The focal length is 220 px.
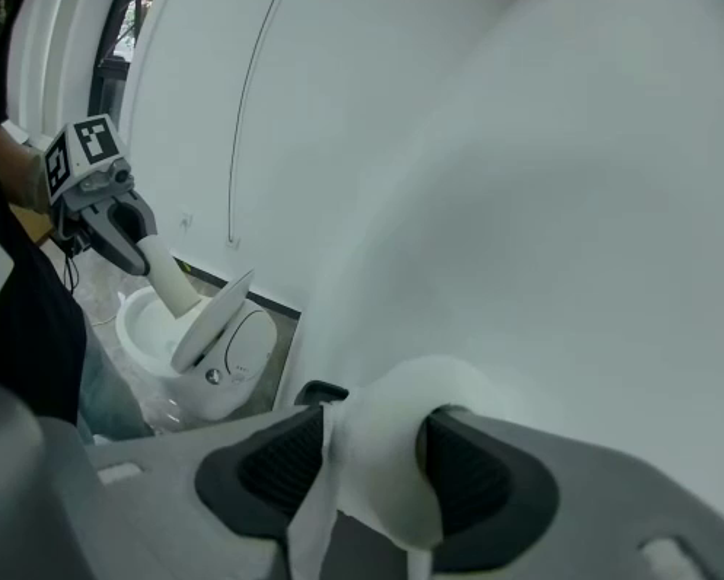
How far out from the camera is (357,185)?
88.3 centimetres

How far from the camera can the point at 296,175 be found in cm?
87.9

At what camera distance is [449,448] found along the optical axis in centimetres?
7.7

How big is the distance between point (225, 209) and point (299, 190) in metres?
0.407

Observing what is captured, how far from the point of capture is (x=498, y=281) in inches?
6.86

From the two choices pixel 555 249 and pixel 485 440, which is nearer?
pixel 485 440

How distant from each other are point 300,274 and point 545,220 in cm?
102.7

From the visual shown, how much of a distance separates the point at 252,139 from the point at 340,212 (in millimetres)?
513

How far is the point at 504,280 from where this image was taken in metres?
0.168

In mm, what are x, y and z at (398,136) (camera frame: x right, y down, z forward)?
(142, -617, 780)

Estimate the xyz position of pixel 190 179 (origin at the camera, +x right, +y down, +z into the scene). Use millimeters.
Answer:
(-875, -567, 901)

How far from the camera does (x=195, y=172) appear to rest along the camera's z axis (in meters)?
0.881

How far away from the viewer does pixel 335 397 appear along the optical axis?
0.170 meters

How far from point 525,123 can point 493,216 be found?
0.151 metres

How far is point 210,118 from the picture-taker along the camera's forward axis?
2.452 feet

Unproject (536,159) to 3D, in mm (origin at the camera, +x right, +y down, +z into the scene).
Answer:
(179, -137, 173)

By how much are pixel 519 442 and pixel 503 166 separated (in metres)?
0.283

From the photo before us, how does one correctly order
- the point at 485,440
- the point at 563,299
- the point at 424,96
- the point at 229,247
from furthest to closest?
the point at 229,247, the point at 424,96, the point at 563,299, the point at 485,440

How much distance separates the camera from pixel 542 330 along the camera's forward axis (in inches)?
4.72

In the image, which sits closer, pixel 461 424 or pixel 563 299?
pixel 461 424

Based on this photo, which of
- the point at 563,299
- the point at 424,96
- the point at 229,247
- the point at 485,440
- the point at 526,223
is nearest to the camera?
the point at 485,440

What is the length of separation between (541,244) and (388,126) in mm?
878
